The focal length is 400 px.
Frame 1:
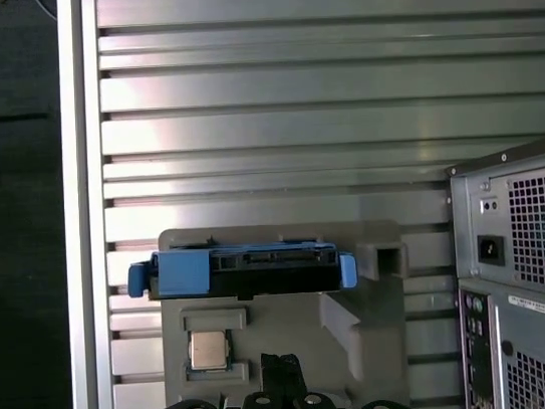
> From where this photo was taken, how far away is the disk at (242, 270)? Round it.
approx. 20 centimeters
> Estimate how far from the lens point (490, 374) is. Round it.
approx. 31 centimeters
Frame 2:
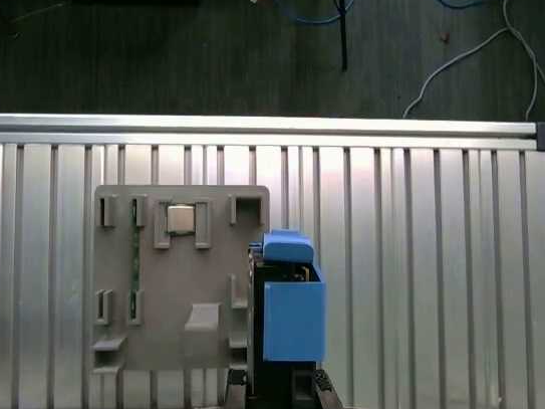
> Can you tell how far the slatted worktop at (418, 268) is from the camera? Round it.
approx. 50 centimeters
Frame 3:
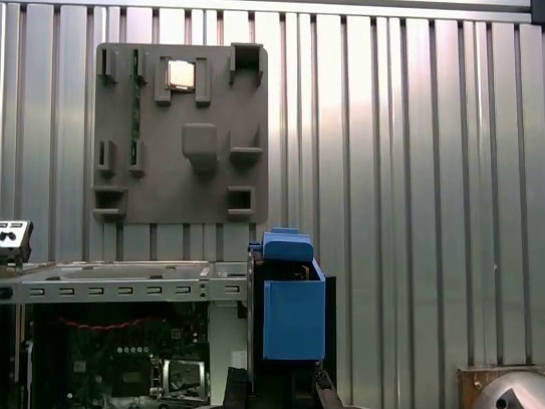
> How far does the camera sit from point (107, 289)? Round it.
approx. 30 centimeters
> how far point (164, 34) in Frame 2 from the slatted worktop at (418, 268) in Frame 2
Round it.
approx. 116 centimeters
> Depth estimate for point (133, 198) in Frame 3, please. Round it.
approx. 46 centimeters
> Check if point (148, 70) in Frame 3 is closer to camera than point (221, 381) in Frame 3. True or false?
false
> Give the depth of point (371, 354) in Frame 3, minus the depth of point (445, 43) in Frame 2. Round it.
-92 centimeters
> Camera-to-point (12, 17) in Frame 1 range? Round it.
approx. 117 centimeters
